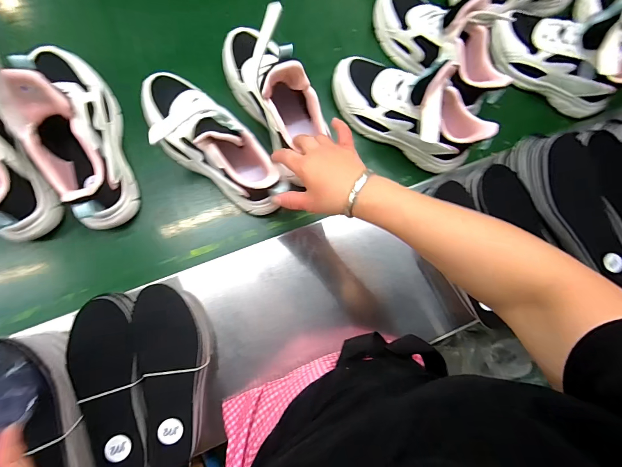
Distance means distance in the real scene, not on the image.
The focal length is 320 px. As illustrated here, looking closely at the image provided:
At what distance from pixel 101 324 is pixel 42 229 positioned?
163 millimetres

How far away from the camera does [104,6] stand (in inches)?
17.98

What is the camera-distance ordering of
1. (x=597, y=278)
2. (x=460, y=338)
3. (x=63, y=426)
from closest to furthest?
1. (x=597, y=278)
2. (x=63, y=426)
3. (x=460, y=338)

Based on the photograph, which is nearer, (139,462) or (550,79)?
(139,462)

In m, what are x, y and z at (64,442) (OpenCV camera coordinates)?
(-0.260, 0.220, 0.316)

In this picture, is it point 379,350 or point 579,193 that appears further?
point 579,193

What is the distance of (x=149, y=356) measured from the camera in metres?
0.369

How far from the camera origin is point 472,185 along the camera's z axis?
50.1 centimetres

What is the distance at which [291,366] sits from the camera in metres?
0.455

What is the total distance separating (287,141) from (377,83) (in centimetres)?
17.8

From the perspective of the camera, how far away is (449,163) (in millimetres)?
522

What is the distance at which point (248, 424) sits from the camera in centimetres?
38.0

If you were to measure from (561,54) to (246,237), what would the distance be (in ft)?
1.945

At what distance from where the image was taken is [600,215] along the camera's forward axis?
1.681ft

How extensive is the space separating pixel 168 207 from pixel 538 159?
562 mm

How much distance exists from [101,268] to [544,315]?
1.750 feet

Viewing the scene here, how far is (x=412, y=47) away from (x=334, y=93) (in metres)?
0.142

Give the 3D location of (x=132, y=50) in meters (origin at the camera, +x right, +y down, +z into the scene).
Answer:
(-0.269, -0.274, 0.471)

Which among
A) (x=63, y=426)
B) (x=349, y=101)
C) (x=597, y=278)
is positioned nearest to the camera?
(x=597, y=278)

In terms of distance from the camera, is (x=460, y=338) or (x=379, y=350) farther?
(x=460, y=338)

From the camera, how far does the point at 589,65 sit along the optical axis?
0.532 meters

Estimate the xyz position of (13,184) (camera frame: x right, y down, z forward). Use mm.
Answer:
(-367, -60, 375)

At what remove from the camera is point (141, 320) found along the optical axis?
0.372 m
